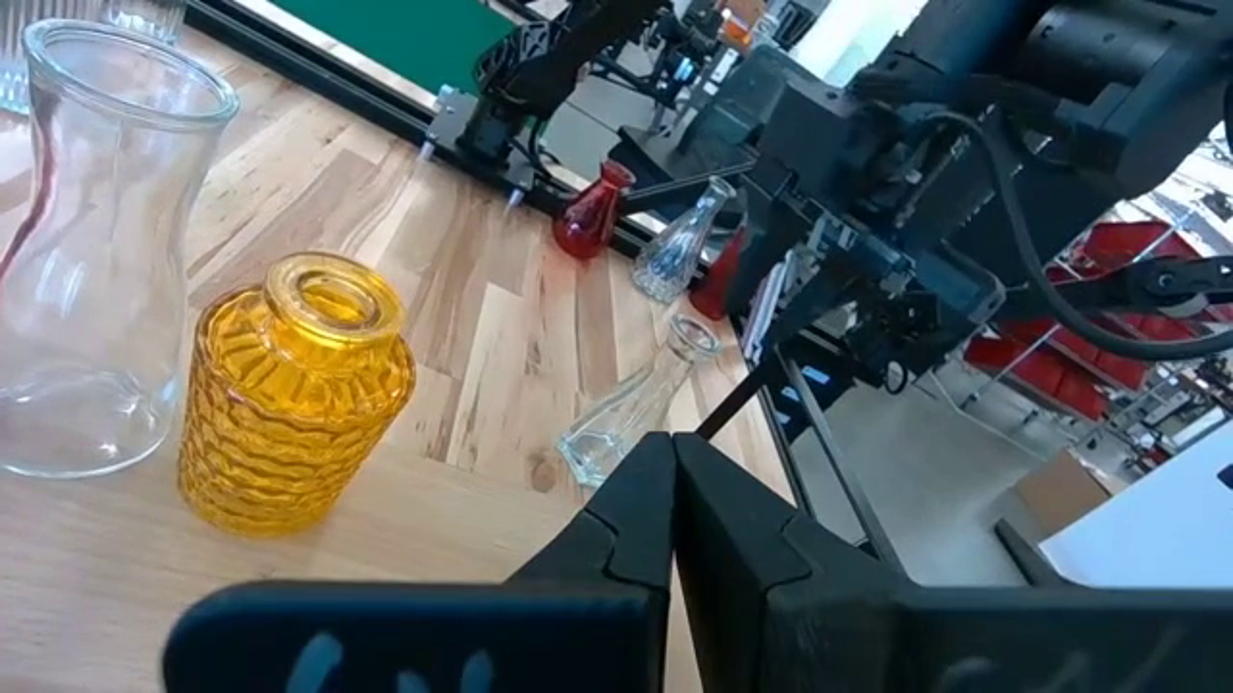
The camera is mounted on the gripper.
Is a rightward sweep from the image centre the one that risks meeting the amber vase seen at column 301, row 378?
no
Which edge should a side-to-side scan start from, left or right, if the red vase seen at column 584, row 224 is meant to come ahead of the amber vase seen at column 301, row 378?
right
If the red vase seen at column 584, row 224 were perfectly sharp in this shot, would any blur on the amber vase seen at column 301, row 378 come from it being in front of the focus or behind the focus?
in front of the focus
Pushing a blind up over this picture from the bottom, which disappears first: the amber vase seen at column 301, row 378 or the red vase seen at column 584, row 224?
the amber vase
